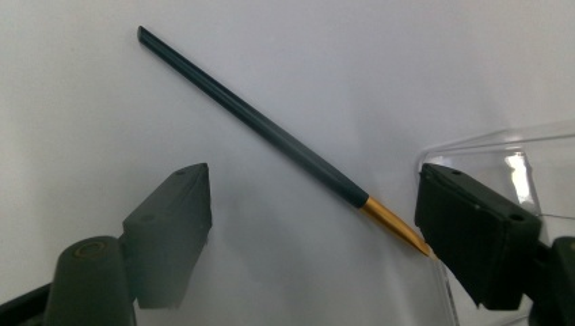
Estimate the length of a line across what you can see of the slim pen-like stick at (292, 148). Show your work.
Actual size ~ 14.4 cm
Opposite edges: (139, 33), (431, 252)
Size in the image = sqrt((431 - 139)**2 + (252 - 33)**2) = 365 px
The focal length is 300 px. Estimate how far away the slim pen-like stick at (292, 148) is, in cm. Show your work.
Depth = focal length * actual size / size in the image = 300 * 14.4 / 365 = 11.8 cm
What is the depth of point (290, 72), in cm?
12.0
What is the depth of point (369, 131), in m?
0.12
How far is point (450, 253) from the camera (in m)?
0.08
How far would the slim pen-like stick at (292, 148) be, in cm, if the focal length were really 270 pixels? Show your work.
Depth = focal length * actual size / size in the image = 270 * 14.4 / 365 = 10.7 cm
